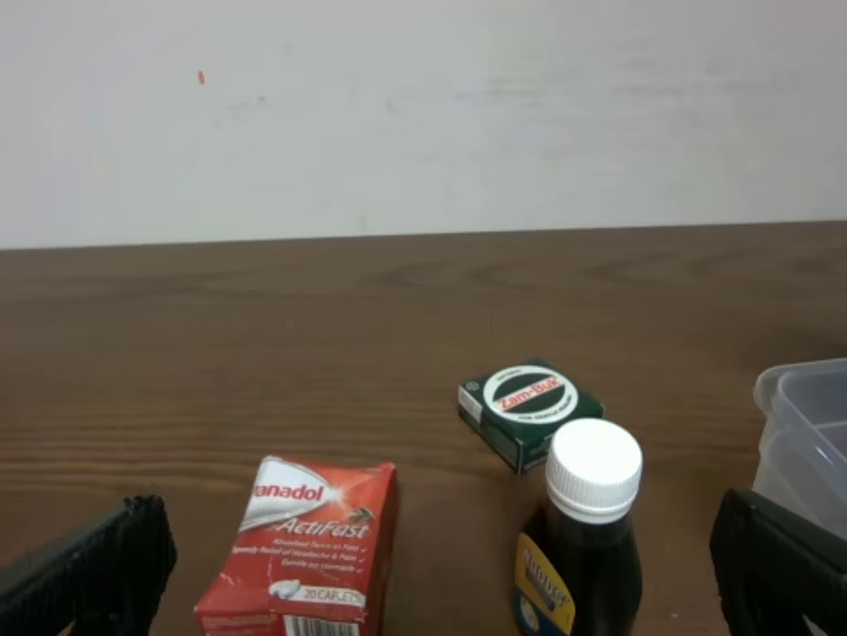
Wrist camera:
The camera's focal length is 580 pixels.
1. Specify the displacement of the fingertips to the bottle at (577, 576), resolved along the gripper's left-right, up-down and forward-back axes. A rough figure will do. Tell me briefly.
Roughly 2 inches right, 4 inches down and 3 inches forward.
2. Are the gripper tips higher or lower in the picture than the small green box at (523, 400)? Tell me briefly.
In the picture, the gripper tips appear lower than the small green box at (523, 400).
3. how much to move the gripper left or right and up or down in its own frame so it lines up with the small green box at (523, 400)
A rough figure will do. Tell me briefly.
The gripper should go 2 inches right and 5 inches down.
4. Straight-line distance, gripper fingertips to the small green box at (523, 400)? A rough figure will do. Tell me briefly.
Distance is 10 inches.
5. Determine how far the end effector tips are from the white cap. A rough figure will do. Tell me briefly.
Roughly 4 inches.
